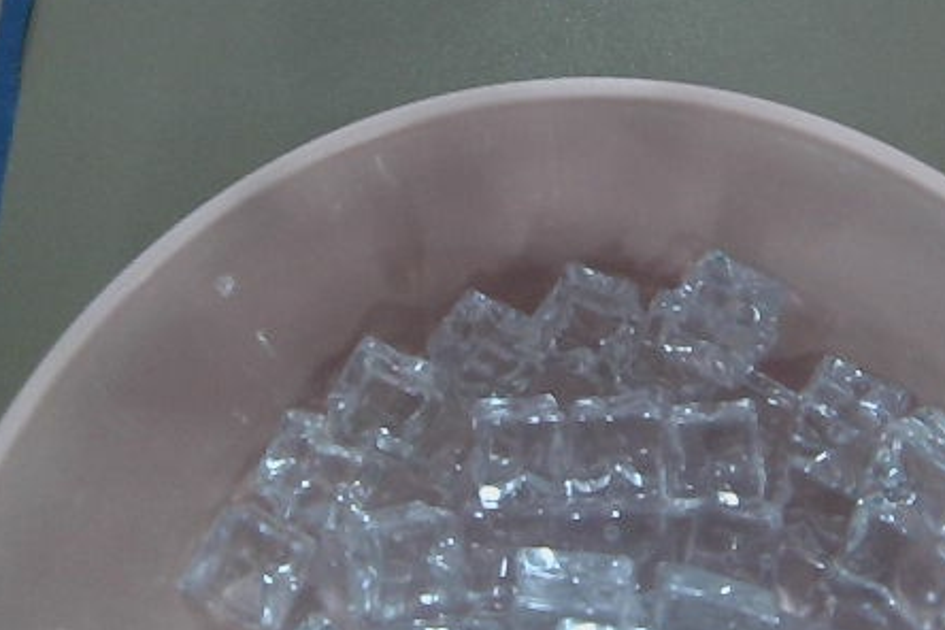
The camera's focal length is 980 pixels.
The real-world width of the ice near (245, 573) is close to 2.3cm.
